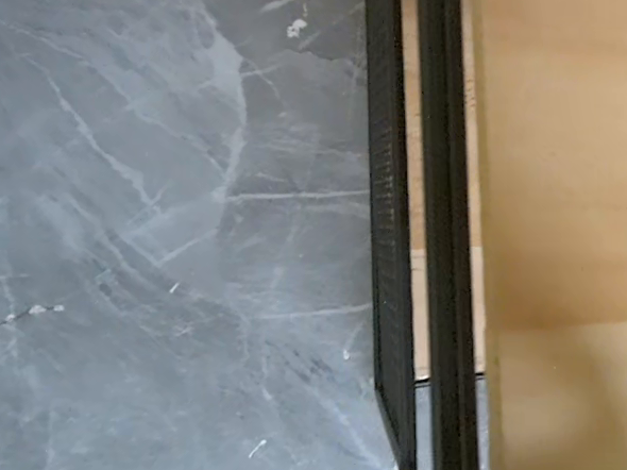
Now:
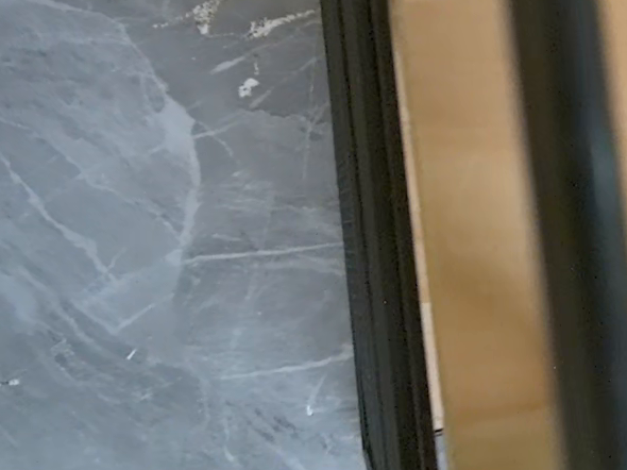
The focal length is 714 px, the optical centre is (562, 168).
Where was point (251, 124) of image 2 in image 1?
[298, 66]
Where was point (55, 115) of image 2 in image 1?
[106, 44]
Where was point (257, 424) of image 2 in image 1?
[295, 365]
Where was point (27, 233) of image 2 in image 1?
[75, 161]
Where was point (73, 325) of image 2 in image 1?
[118, 256]
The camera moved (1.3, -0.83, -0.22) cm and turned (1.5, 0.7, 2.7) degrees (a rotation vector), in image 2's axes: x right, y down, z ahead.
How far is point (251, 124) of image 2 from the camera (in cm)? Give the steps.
Same point in image 1: (298, 66)
Lens distortion: small
With the camera's turn undone = (298, 66) rotated by (-1.5, -0.7, -2.7) degrees = (285, 97)
Shift in x = 285 − 251 = 34 px
Pixels from centre = 285 − 562 = -277 px
Depth = (focal length × move right − pixels from centre × move ahead) / shift = (714 × 1.3 − (-277) × (-0.22)) / 34 = (928.2 − 60.94) / 34 = 867.26 / 34 = 25.5 cm
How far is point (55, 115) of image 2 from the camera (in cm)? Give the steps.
Same point in image 1: (106, 44)
Lens distortion: small, but non-square pixels can throw off triangulation
Estimated depth ≈ 23.5 cm
